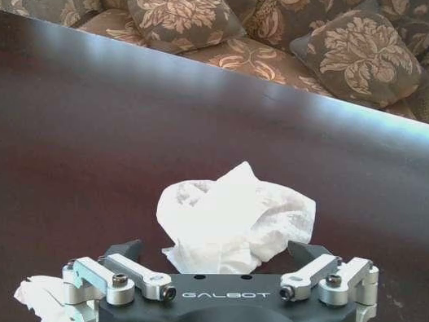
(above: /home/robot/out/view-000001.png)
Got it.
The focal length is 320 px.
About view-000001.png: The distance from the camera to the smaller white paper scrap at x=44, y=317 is 15.9 centimetres.
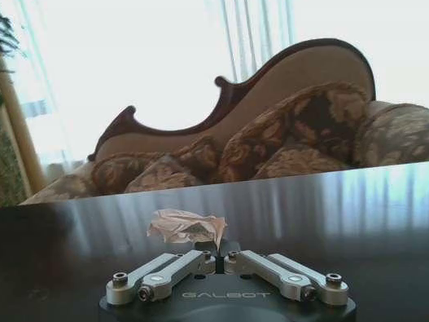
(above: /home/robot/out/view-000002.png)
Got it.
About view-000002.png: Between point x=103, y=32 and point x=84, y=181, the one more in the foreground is point x=84, y=181.
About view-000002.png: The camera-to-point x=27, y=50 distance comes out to 239.6 centimetres.
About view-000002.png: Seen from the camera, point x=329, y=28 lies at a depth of 220.5 centimetres.
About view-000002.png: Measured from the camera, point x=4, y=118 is 237.5 centimetres away.
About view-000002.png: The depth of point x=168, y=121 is 240.7 centimetres.
